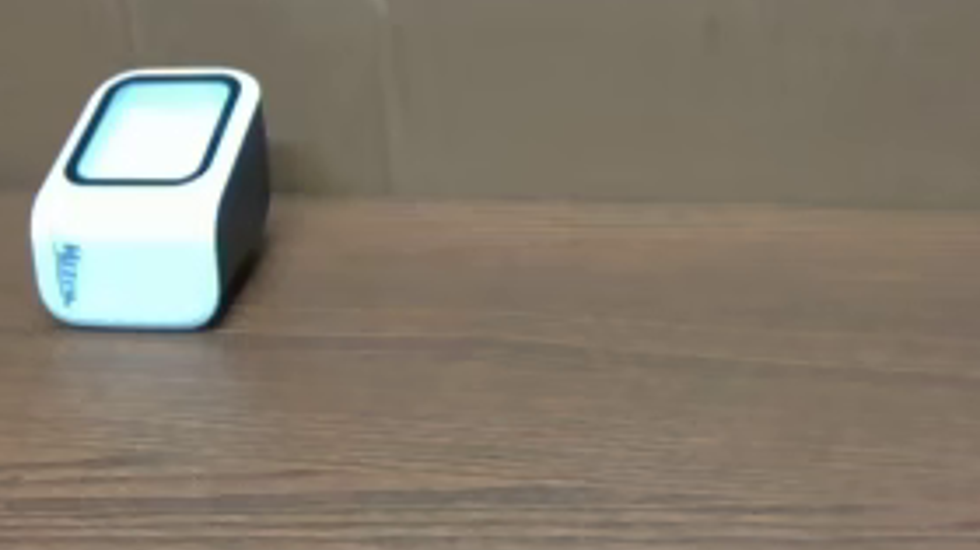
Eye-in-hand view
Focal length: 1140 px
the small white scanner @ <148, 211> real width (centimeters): 11
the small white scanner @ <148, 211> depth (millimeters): 510
